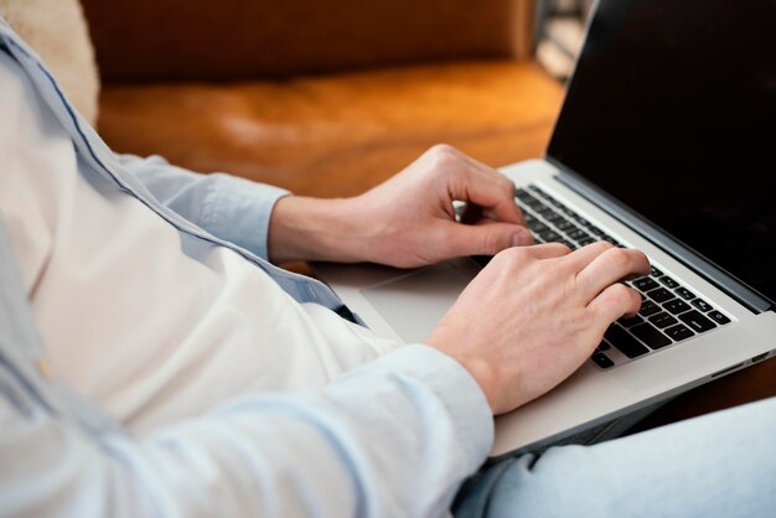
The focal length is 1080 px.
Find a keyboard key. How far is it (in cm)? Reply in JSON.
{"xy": [625, 342], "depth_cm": 90.2}
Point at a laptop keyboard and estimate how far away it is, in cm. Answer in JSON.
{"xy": [655, 289], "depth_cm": 96.7}
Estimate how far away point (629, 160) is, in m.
1.056
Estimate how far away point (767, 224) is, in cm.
93.7
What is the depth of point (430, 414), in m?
0.771
